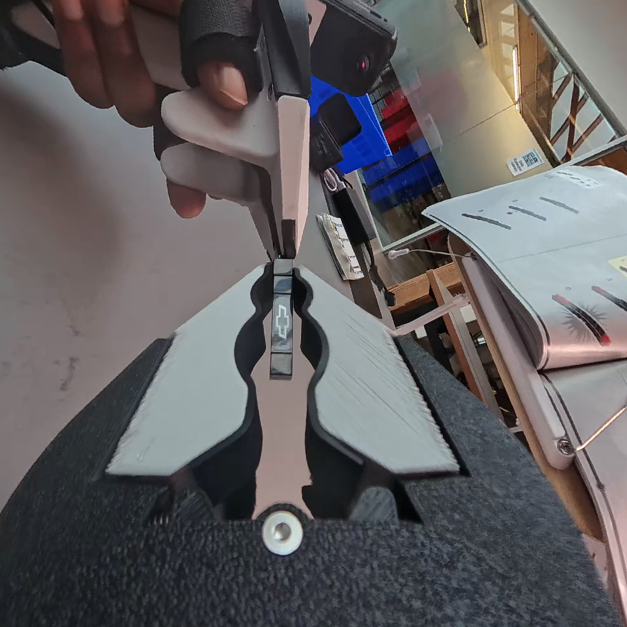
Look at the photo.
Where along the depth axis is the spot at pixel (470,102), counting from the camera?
I'd estimate 4.277 meters.
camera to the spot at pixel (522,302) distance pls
It's roughly 0.323 meters from the lens.
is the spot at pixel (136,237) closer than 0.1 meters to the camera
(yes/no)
no
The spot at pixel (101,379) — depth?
I'd say 0.158 meters.
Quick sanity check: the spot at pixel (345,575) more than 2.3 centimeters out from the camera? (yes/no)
yes
